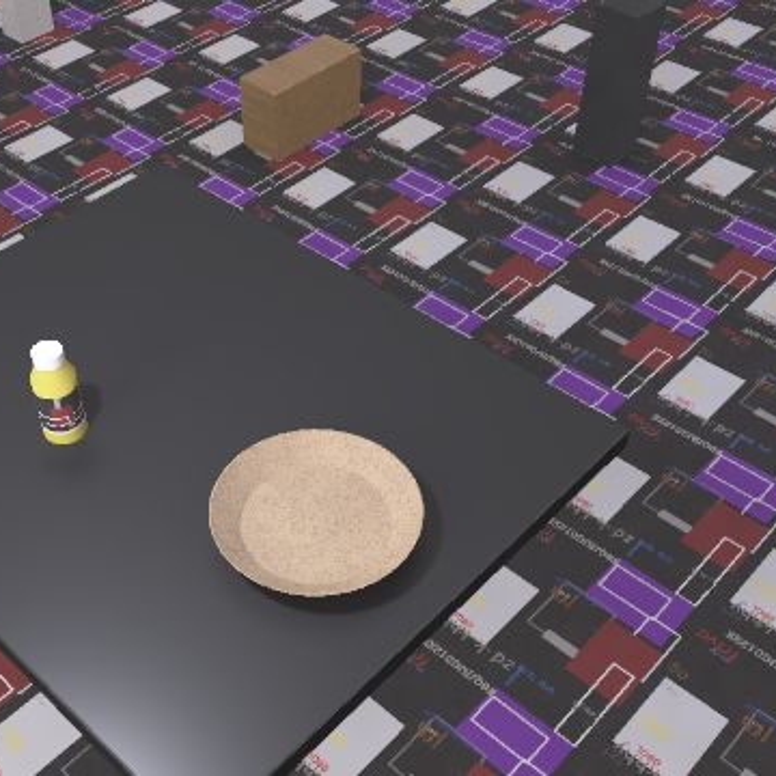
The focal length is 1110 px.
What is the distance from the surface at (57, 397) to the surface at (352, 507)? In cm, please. 30.5
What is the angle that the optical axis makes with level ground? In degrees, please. 44
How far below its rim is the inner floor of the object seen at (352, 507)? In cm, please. 2.2
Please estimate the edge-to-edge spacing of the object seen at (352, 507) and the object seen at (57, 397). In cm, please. 16.7
